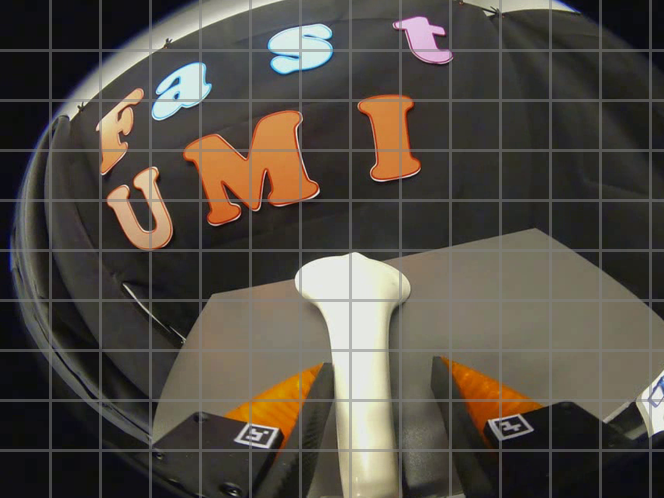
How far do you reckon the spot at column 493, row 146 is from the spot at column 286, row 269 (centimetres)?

94.6

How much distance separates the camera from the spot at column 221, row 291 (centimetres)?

86.6

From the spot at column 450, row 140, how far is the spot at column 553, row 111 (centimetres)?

48.9

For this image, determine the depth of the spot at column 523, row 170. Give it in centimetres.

76.5

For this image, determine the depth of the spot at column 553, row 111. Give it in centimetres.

49.4

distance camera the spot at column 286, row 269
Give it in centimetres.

86.3

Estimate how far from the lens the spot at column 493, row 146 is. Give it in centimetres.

73.3

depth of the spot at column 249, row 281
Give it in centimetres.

86.3

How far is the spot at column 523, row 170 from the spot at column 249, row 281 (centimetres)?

120.9

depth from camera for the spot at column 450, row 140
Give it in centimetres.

72.8

